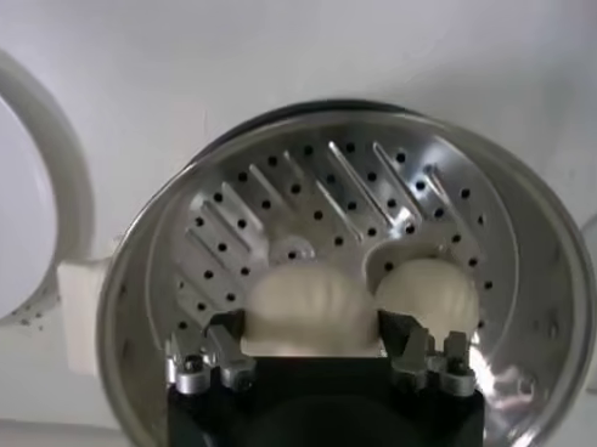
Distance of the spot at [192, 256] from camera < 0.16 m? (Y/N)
N.
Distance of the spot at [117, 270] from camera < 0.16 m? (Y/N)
N.
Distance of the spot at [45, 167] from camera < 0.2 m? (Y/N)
N.
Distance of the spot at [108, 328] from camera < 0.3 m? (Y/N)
Y.
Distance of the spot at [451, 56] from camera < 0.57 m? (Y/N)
Y.
